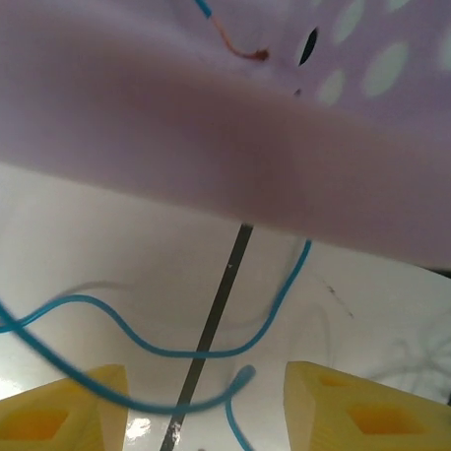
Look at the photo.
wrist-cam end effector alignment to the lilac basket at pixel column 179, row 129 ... Left: 0.7 centimetres, up: 5.2 centimetres.
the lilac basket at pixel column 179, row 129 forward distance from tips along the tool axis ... 4.0 centimetres.
